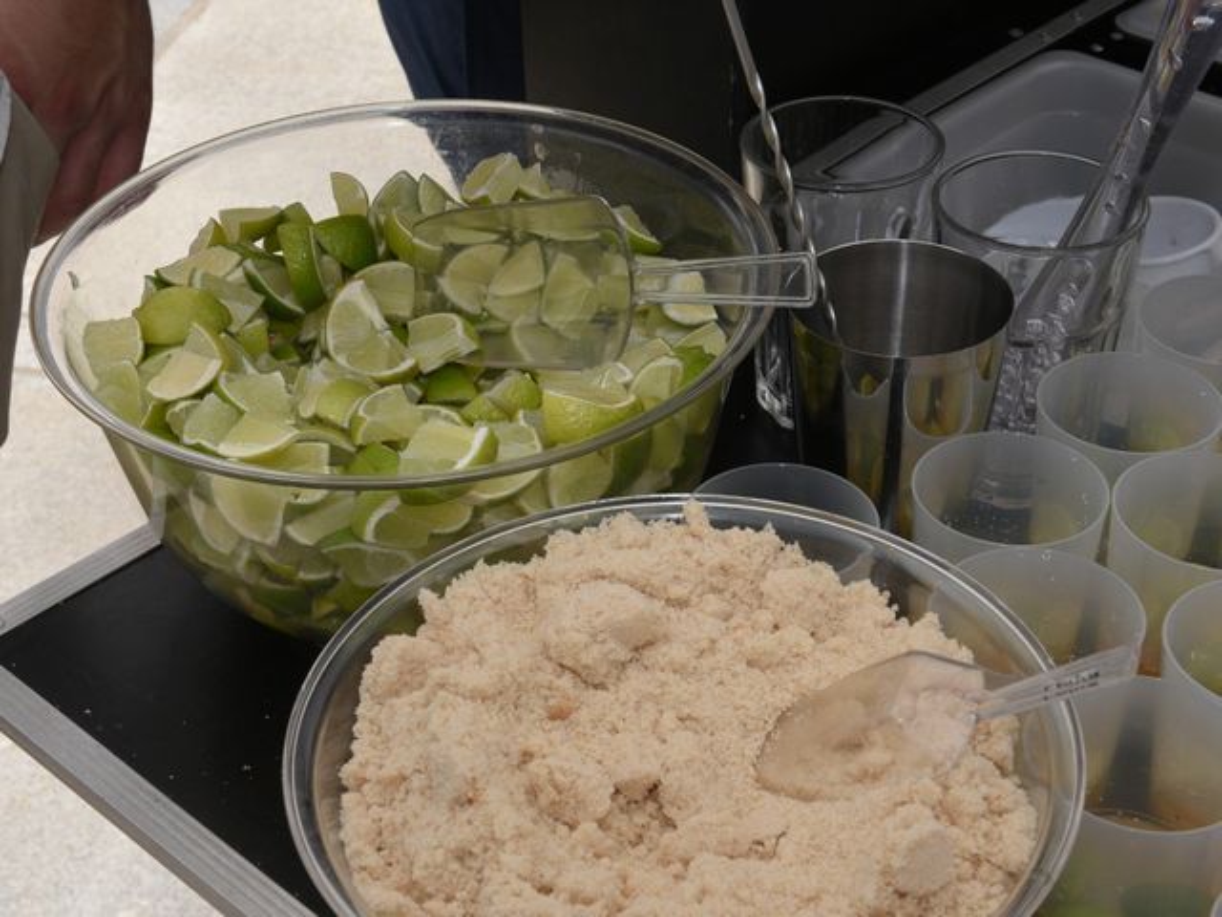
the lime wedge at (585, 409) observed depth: 98 cm.
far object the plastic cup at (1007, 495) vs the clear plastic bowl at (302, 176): The clear plastic bowl.
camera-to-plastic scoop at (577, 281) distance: 104 cm.
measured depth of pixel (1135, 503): 97 cm.
